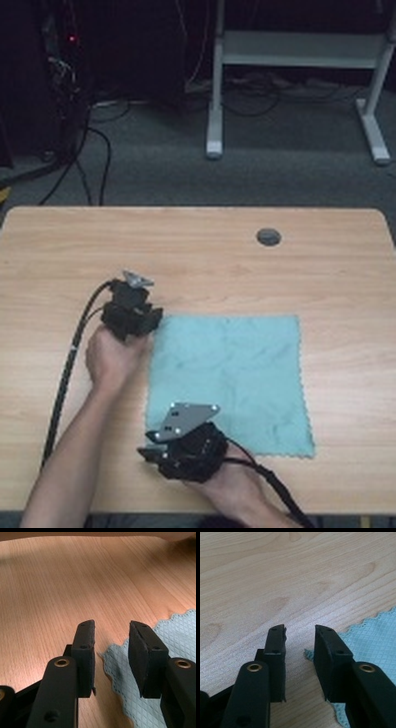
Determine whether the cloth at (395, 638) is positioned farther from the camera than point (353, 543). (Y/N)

N

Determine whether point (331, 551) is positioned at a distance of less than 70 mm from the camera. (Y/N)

N

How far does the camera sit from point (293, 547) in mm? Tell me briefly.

Close to 154 mm.

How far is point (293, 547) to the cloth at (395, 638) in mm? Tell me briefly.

Just about 108 mm.

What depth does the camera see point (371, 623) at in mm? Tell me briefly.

About 130 mm from the camera.

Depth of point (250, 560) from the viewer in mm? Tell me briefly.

Close to 142 mm.

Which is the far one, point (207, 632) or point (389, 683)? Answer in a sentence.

That's point (207, 632).

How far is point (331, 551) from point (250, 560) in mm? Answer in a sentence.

The distance is about 71 mm.

